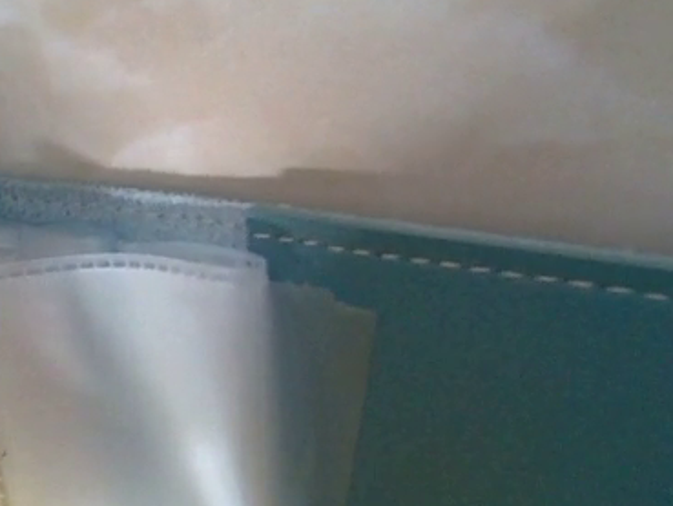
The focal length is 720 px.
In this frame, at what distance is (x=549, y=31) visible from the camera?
0.215 ft

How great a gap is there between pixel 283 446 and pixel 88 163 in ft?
0.14

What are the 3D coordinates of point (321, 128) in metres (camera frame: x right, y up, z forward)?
(-0.002, 0.013, 0.077)

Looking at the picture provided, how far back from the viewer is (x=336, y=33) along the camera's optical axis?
73 mm

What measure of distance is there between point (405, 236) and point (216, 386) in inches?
1.14

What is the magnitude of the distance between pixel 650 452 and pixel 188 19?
6.4 cm

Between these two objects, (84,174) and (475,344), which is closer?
(475,344)

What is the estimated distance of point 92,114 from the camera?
89mm

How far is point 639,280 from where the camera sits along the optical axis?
0.214 feet

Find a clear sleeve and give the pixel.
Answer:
(134, 397)

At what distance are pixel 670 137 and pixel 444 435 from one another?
35mm

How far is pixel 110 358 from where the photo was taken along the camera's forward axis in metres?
0.09

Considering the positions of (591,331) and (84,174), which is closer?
(591,331)

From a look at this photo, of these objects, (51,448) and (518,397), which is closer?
(518,397)

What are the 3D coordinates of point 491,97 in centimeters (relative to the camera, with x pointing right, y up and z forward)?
(1.4, 1.4, 6.9)

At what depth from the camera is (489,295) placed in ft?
0.23

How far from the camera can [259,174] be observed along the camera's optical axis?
8.2 cm

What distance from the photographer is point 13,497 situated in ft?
0.30
